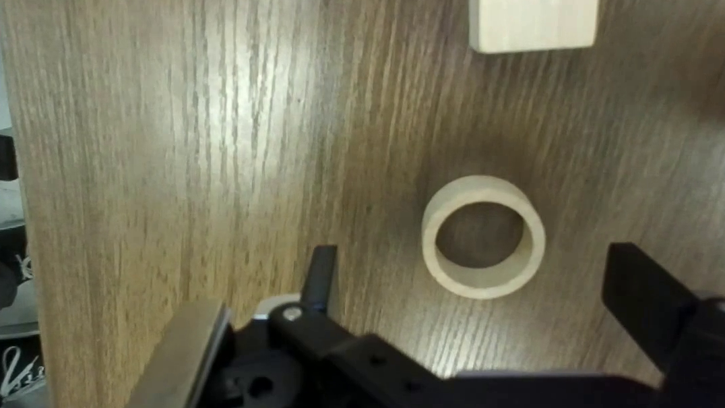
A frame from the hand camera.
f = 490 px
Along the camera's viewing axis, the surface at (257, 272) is 191 mm out.
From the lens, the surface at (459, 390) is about 88 mm away.
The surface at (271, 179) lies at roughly 177 mm from the camera.
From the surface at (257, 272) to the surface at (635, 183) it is 139 mm.
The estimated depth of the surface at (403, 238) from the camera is 179 mm.
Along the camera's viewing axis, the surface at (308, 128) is 169 mm out.
